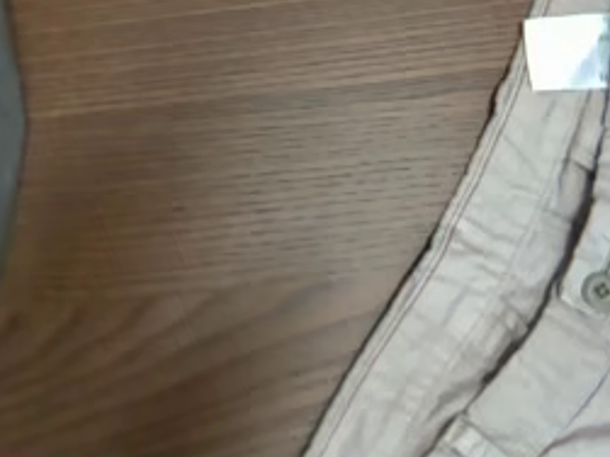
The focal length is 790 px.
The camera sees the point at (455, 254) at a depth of 15.1in.
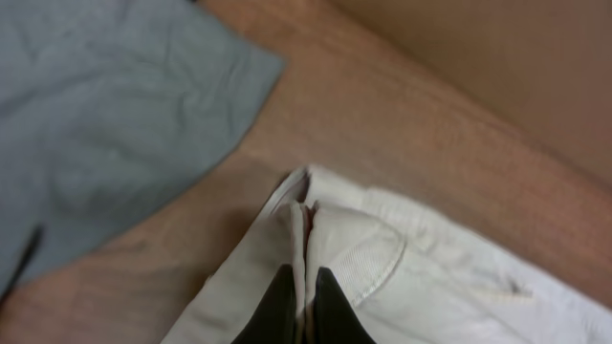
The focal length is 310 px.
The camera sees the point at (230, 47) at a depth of 9.4in.
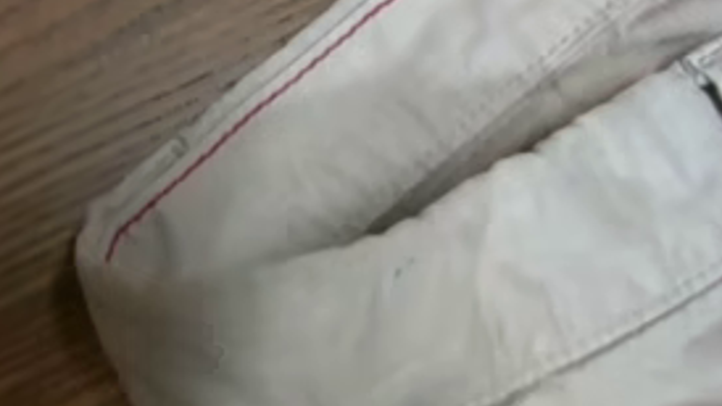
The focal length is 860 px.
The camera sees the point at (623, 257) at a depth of 7.1in.
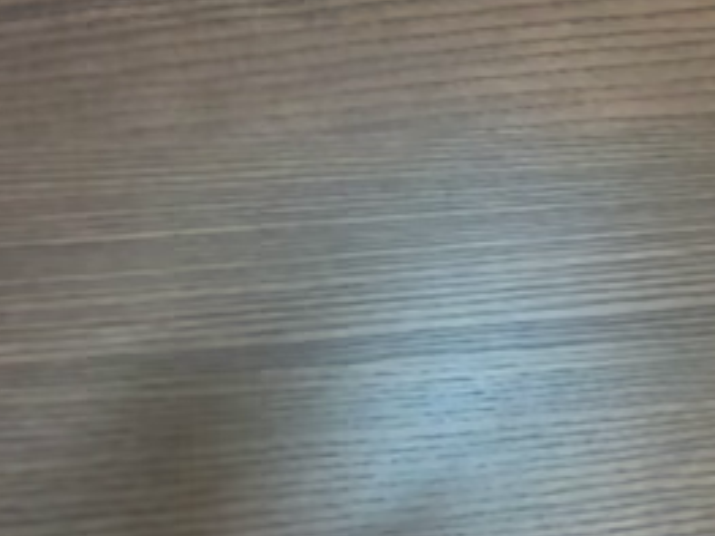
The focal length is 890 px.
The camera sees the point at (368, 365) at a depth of 13.4in.
